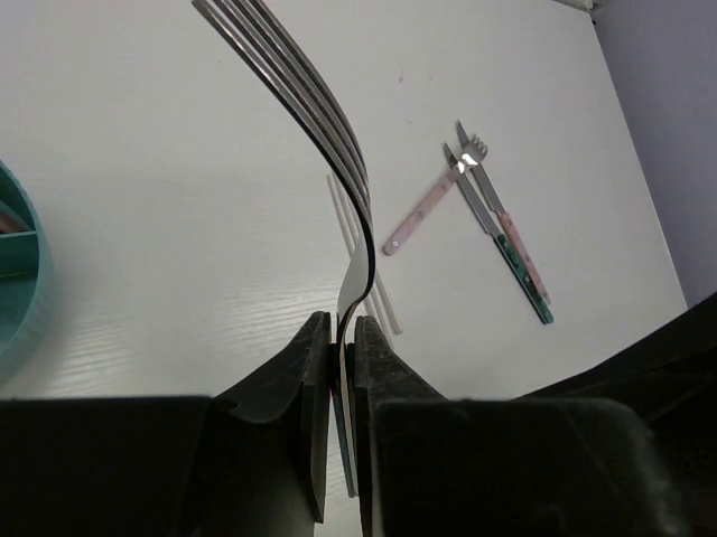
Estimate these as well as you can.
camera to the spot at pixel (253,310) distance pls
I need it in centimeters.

~33 cm

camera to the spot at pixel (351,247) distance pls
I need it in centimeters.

~39 cm

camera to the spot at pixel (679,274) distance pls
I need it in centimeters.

~71 cm

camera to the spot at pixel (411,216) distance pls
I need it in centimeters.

~43 cm

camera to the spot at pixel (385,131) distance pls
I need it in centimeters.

~44 cm

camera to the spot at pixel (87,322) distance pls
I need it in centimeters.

~28 cm

